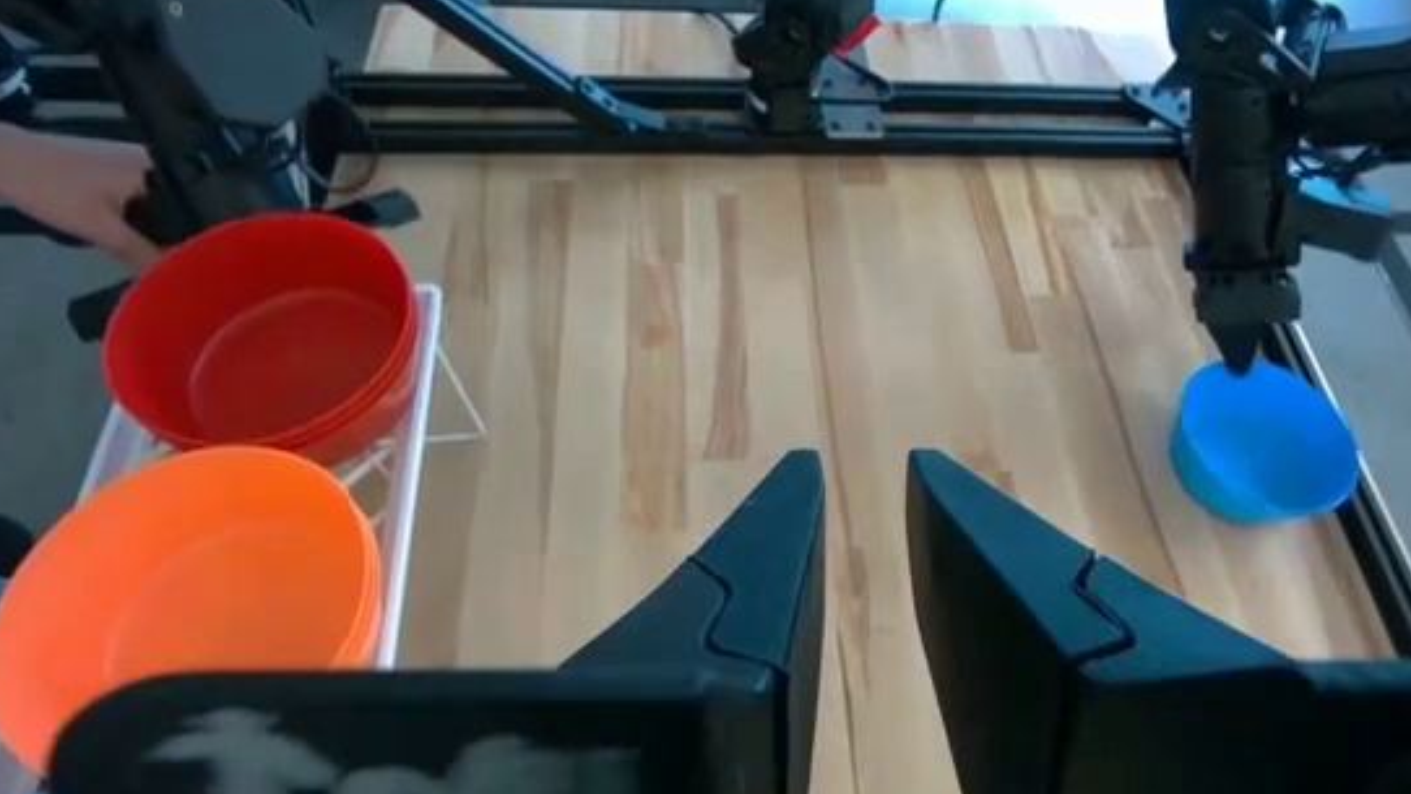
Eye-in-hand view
I'd like to know the width of the blue bowl at column 1266, row 462.
12.4 cm
Work out whether the blue bowl at column 1266, row 462 or the red bowl at column 266, row 326 is the more distant one.
the blue bowl
